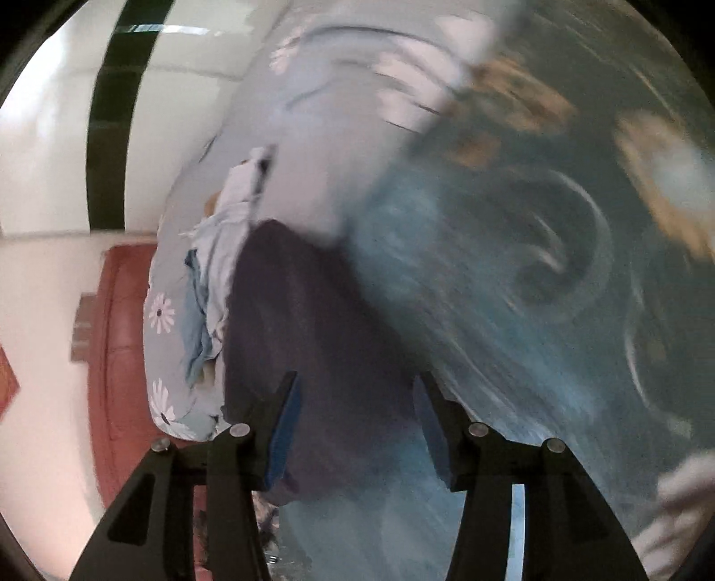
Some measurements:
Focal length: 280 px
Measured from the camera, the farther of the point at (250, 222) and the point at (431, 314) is the point at (250, 222).
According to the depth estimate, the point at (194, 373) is 50.8 cm from the camera.
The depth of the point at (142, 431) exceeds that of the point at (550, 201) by 58.1 cm.
